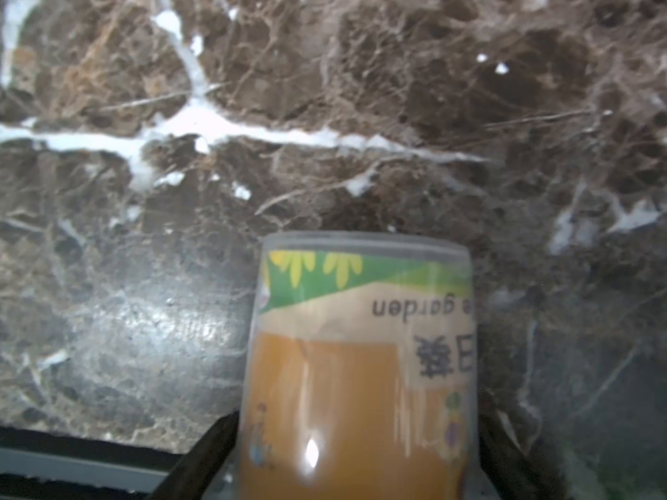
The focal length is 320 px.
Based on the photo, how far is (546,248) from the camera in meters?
0.11

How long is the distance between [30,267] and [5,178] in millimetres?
30

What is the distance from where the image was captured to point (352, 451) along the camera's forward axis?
0.06 m

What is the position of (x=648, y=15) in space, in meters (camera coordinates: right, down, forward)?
(0.114, -0.079, 0.107)

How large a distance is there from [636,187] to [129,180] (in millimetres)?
184

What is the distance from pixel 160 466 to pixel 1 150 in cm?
11.8

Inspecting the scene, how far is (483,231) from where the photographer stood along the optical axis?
11.3cm

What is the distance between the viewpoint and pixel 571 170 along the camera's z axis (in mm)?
111

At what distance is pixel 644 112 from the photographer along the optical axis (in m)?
0.11

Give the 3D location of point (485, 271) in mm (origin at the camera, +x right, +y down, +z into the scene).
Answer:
(57, 7, 114)

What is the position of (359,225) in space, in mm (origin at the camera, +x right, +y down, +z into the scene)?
(10, -8, 114)

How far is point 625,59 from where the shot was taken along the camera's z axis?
108 mm

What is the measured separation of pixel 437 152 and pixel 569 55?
0.189ft

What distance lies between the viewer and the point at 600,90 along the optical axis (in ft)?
0.36

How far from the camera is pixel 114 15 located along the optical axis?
0.11 metres

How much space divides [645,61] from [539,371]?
4.47 inches

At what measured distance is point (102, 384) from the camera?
0.12 m
